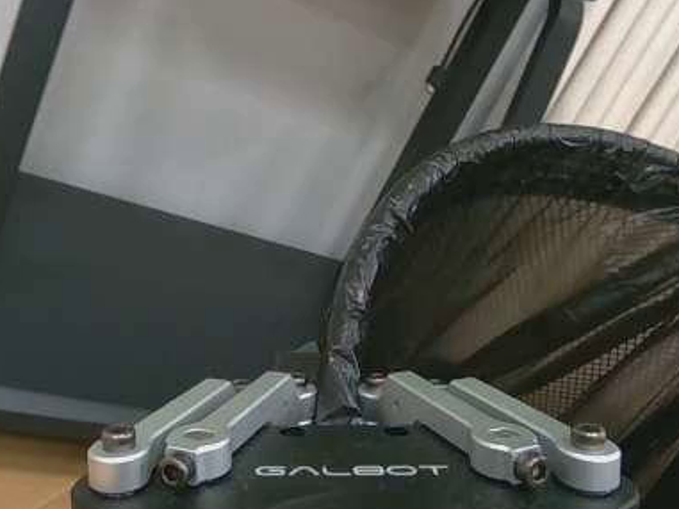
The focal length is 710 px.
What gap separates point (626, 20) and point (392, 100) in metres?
0.33

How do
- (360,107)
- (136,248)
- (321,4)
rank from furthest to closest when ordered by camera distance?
(360,107), (321,4), (136,248)

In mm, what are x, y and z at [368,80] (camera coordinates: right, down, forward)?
(41, -253, 1012)

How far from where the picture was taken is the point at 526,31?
3.306ft

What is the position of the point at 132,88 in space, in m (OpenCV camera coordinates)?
(-0.278, -0.224, 0.917)

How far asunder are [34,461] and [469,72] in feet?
2.24

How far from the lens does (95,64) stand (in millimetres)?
887

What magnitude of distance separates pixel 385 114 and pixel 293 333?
0.38 meters

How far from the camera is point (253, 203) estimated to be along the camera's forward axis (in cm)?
106.0

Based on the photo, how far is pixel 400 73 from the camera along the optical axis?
102.1 cm

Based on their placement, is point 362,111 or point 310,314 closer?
point 310,314

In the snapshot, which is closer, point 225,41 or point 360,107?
point 225,41

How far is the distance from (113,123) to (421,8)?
46.0 centimetres

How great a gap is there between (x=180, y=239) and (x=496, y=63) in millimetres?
517

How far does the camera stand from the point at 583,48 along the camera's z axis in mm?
931

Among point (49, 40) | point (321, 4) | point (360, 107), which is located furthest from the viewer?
point (360, 107)

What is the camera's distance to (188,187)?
1.01 m

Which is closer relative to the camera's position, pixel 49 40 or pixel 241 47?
pixel 49 40

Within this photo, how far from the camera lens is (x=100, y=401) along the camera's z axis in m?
0.61

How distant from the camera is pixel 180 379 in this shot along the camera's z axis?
27.00 inches

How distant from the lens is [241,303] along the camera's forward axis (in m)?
0.87

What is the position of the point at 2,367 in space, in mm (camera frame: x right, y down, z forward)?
(-287, 96, 586)

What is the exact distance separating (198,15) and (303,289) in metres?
0.40
